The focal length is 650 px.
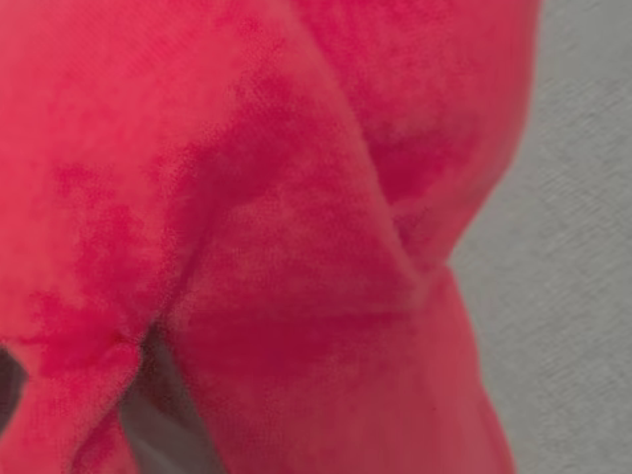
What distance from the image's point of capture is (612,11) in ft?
1.315

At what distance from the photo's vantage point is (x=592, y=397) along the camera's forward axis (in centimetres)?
33.2

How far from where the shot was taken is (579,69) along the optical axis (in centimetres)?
39.0

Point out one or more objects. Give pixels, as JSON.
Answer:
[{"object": "red cloth", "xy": [195, 154]}]

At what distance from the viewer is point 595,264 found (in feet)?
1.155

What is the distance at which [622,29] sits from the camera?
396mm
